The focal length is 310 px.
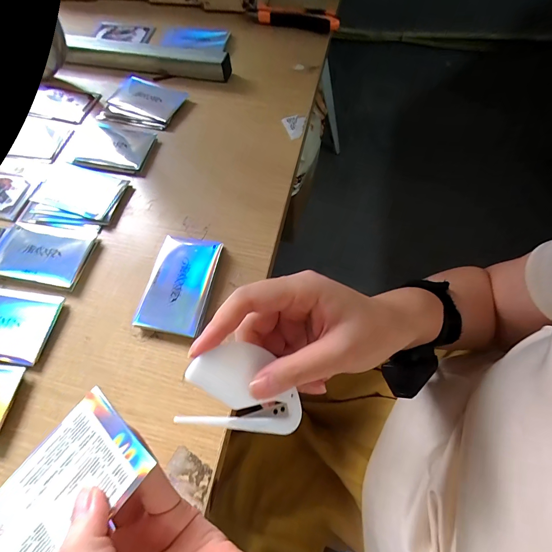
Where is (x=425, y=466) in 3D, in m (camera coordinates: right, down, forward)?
(0.142, 0.181, 0.294)

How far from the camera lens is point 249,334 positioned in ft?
0.635

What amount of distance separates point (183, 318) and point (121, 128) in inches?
11.32

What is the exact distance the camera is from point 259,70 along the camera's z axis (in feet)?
1.411

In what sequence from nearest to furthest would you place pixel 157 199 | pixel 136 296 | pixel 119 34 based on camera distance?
pixel 136 296
pixel 157 199
pixel 119 34

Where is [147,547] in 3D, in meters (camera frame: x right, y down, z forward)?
(-0.068, 0.142, 0.162)

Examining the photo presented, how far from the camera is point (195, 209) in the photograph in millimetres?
336

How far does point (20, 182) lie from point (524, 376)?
1.744ft

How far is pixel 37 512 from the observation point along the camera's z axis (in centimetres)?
15.3

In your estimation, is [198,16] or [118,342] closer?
[118,342]

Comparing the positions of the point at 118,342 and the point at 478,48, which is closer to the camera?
the point at 118,342

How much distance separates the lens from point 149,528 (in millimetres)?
167

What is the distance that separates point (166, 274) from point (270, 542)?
32.1 cm

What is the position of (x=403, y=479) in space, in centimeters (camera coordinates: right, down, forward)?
(12.3, 19.6, 29.8)

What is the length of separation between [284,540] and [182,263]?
1.078ft

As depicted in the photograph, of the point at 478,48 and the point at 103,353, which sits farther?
the point at 478,48

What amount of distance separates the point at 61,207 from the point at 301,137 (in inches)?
11.10

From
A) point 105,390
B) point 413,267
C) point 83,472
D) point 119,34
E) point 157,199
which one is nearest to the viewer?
point 83,472

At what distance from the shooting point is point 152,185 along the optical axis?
357 mm

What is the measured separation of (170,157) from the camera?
1.226ft

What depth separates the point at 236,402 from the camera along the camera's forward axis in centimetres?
17.1

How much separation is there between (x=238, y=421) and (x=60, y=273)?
0.807 feet

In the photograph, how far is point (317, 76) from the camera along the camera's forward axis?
1.416 ft
